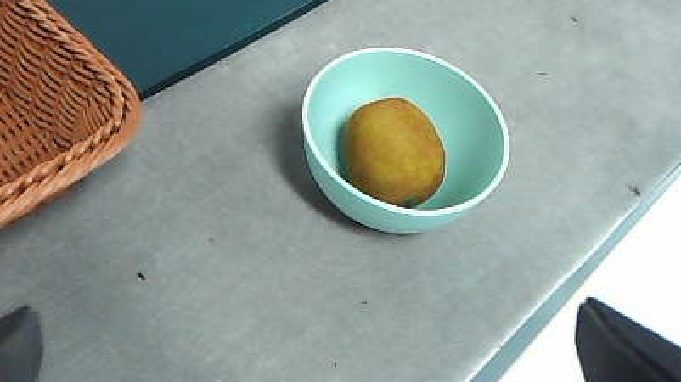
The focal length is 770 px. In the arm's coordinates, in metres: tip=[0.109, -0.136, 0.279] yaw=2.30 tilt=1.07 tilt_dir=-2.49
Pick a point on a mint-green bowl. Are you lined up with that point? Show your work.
Mint-green bowl: pixel (372, 73)
Going straight down, the gripper lands: below the picture
Gap right in the picture ≈ 0.069 m
Gap up in the picture ≈ 0.282 m
Picture right, in the arm's axes = (cos(yaw), sin(yaw)) = (cos(2.30), sin(2.30)) = (-0.666, 0.746)
Picture up, in the arm's axes = (-sin(yaw), cos(yaw)) = (-0.746, -0.666)
Move = gap right × picture right + gap up × picture up = 0.069 × (-0.666, 0.746) + 0.282 × (-0.746, -0.666) = (-0.256, -0.136) m
New position = tip + move = (0.109, -0.136) + (-0.256, -0.136) = (-0.147, -0.272) m
Length of the move = √((-0.256)² + (-0.136)²) = 0.290 m
Lined up (within 0.02 m)? 0.290 ≥ 0.02, so no
